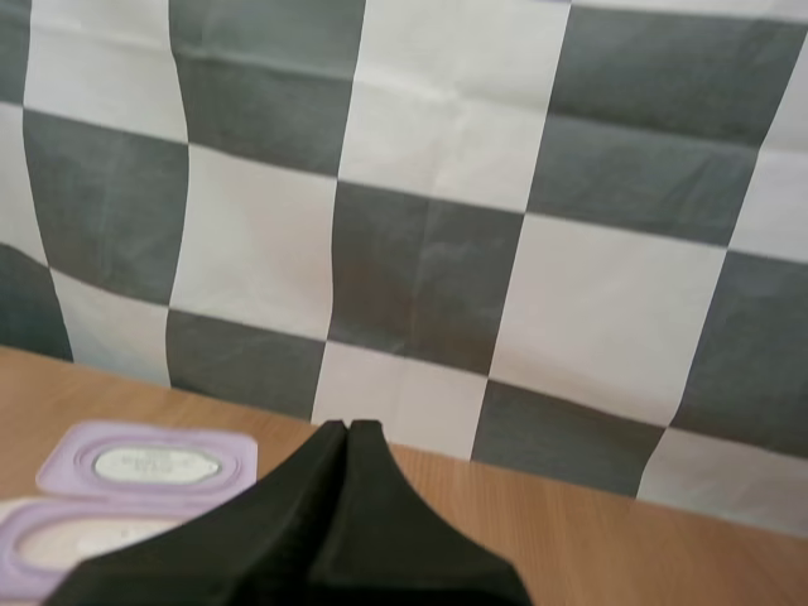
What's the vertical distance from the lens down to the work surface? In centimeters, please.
It's 26.8 cm up.
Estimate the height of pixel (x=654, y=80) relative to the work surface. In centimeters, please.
Its height is 34.5 cm.
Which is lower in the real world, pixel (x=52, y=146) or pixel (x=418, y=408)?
Pixel (x=418, y=408) is lower.
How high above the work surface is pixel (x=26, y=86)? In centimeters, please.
Its height is 25.6 cm.
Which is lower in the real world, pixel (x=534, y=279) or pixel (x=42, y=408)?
It's pixel (x=42, y=408).
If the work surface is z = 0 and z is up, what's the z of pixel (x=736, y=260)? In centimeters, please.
Its height is 23.1 cm.
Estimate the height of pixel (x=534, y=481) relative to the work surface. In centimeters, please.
Its height is 0.0 cm.
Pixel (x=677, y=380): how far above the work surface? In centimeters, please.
It's 12.6 cm up.
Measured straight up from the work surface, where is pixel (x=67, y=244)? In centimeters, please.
Its height is 11.7 cm.
